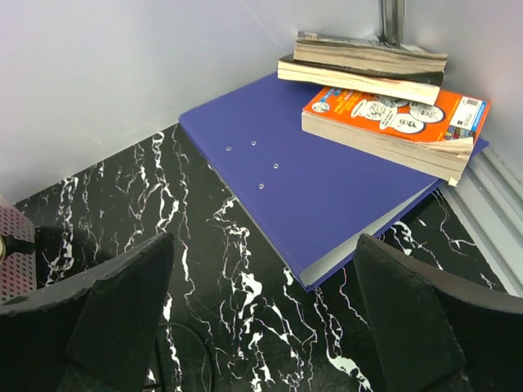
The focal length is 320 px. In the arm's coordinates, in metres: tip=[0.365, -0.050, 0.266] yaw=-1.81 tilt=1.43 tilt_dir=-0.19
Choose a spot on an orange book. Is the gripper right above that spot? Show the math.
Orange book: pixel (392, 118)
Going straight down, the gripper lands at: (344, 328)
Offset right in the image: about 0.098 m
Offset up in the image: about 0.222 m
Image right, in the arm's axes = (cos(yaw), sin(yaw)) = (cos(-1.81), sin(-1.81)) = (-0.237, -0.972)
Image up, in the arm's axes = (-sin(yaw), cos(yaw)) = (0.972, -0.237)
Move = offset right * image right + offset up * image up = 0.098 * (-0.237, -0.972) + 0.222 * (0.972, -0.237) = (0.193, -0.148) m
Target = tip + move = (0.365, -0.050) + (0.193, -0.148) = (0.558, -0.198) m
Length of the move = sqrt(0.193^2 + (-0.148)^2) = 0.243 m
Lined up (within 0.02 m)? 0.243 >= 0.02, so no
